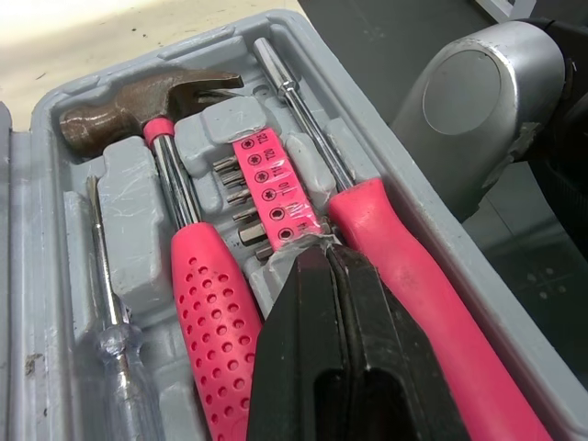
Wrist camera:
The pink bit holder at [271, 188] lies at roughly 0.11 m from the camera.
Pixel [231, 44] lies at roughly 0.15 m from the camera.
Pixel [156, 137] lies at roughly 0.13 m from the camera.
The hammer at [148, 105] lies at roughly 0.14 m from the camera.
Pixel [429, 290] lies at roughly 0.09 m from the camera.
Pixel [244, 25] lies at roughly 0.15 m from the camera.
